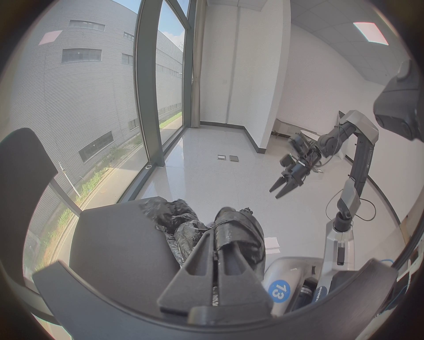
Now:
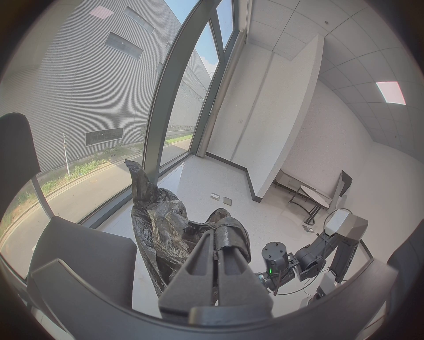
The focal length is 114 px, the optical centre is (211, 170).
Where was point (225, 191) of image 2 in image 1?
[229, 150]
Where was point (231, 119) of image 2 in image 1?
[215, 82]
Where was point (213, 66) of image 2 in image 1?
[179, 37]
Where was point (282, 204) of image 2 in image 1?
[286, 152]
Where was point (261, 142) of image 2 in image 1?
[251, 96]
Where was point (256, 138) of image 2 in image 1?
[245, 94]
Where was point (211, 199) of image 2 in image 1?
[219, 160]
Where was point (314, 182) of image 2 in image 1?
[313, 125]
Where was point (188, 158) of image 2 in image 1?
[184, 132]
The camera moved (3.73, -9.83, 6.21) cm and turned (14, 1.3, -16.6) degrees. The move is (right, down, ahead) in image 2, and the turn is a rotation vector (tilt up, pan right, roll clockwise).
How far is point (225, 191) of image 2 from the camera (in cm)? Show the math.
Match in image 1: (229, 150)
Lens distortion: small
With the camera's turn undone = (229, 150) rotated by (-14, -1.3, 16.6) degrees = (227, 183)
Disparity in y = 183 - 191 = -8 px, too small to triangulate
Depth by eye ≈ 165.0 cm
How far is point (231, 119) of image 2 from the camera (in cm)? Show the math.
Match in image 1: (215, 82)
Lens distortion: too large to triangulate
Depth by eye ≈ 240.4 cm
